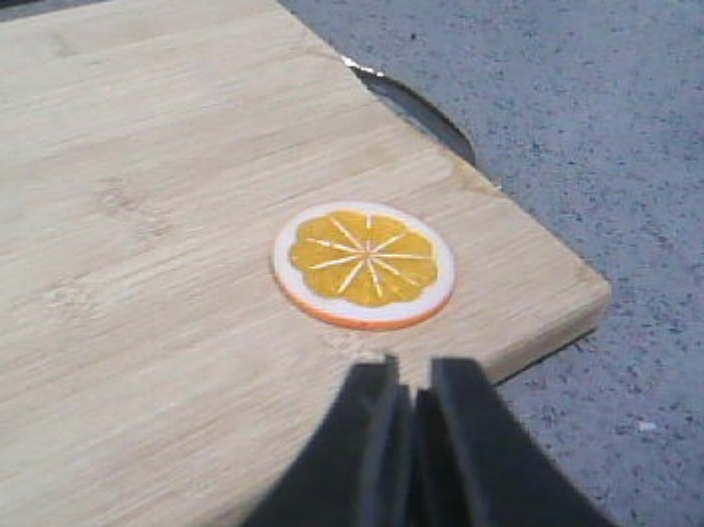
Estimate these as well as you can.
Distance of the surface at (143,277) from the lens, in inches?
around 11.9 in
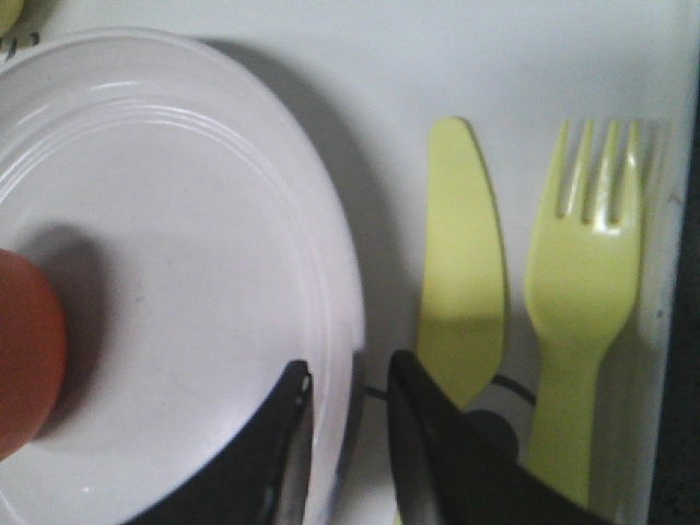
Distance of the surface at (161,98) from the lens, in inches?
around 7.1 in
